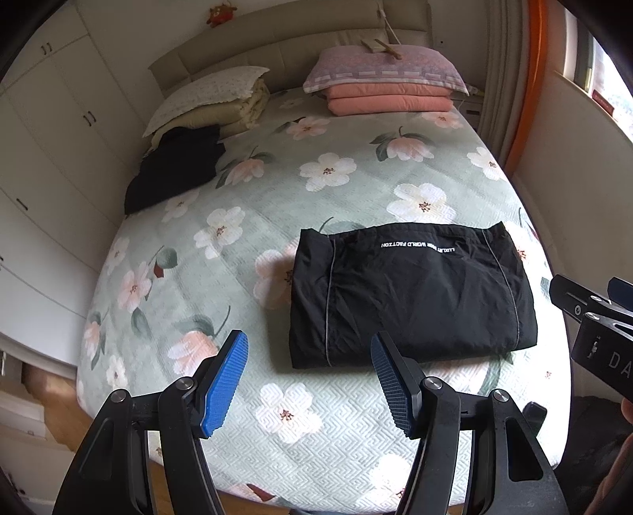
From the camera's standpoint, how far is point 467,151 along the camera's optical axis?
71.3 centimetres

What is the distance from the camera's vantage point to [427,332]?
39.5 cm

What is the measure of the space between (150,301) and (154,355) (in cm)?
19.2

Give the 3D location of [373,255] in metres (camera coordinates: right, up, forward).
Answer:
(0.123, 0.032, 0.487)

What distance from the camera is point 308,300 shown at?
1.614 feet

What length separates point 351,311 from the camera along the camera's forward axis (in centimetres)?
44.9

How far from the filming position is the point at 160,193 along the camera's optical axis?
933 millimetres

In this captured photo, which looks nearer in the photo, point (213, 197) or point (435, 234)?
point (435, 234)

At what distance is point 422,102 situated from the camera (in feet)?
2.753

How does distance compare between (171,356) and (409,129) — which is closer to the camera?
(171,356)

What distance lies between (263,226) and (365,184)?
0.341 meters

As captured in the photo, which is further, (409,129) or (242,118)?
(242,118)

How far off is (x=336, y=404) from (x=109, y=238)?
1968mm

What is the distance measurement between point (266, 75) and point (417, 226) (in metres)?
1.423

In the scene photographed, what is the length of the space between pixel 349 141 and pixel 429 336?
0.769 meters

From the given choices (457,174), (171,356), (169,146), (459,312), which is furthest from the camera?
(169,146)

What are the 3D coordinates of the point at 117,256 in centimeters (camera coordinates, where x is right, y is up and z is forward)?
(-90.0, 6.9, 86.5)

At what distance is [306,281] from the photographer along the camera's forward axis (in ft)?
1.700

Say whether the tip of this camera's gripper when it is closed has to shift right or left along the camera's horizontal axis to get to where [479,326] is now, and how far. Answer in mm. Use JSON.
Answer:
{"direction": "right", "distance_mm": 320}

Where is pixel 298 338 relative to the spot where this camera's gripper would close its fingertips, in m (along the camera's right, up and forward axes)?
(-0.028, -0.097, 0.338)

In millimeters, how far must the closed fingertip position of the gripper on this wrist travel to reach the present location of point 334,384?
403

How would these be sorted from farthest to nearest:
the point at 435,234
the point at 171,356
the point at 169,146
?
the point at 169,146, the point at 171,356, the point at 435,234

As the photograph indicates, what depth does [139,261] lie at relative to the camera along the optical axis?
79.9cm

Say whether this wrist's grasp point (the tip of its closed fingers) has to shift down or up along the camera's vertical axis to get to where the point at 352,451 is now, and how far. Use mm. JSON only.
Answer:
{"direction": "down", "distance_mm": 333}

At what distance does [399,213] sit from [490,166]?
463mm

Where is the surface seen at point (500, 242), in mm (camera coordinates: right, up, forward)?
(450, 68, 460)

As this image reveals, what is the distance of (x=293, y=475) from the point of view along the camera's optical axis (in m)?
0.392
